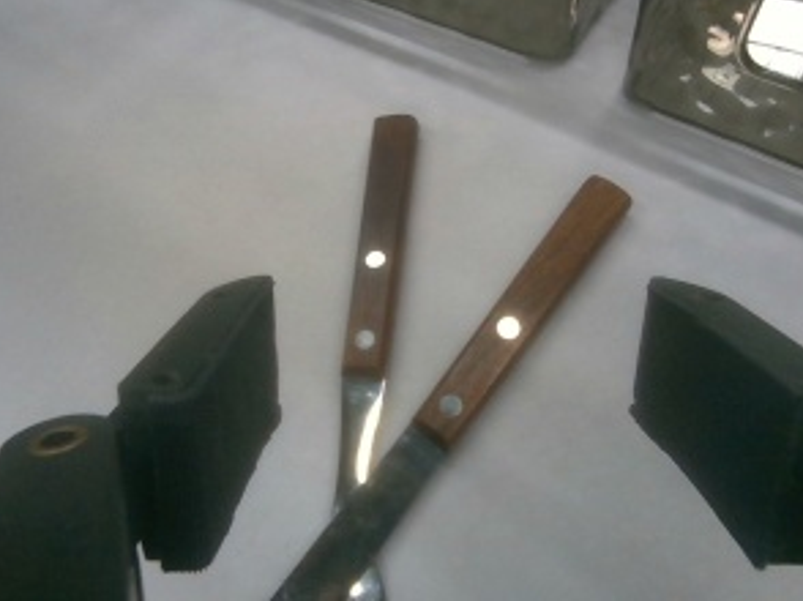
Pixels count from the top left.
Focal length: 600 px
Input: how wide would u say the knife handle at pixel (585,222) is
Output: 1.4 centimeters
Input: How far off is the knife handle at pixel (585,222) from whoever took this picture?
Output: 18.2 centimeters
